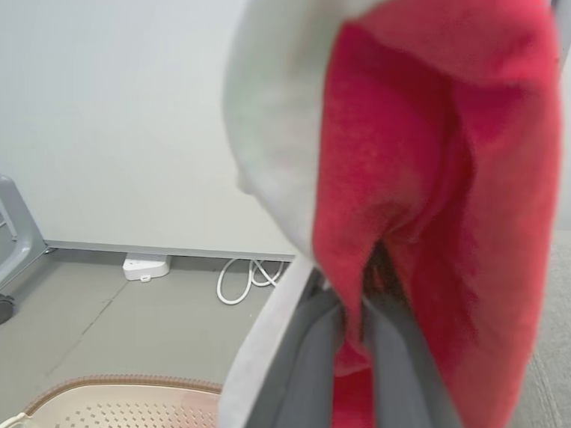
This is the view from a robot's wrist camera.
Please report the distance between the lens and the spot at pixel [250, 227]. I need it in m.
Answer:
0.771m from the camera.
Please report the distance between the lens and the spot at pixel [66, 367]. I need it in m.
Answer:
0.705m from the camera.
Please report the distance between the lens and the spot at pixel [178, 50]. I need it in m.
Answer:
0.608m from the camera.
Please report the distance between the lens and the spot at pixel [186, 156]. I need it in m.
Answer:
0.710m from the camera.
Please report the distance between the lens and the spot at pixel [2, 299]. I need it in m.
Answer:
0.802m from the camera.
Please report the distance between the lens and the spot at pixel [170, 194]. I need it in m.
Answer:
0.764m from the camera.
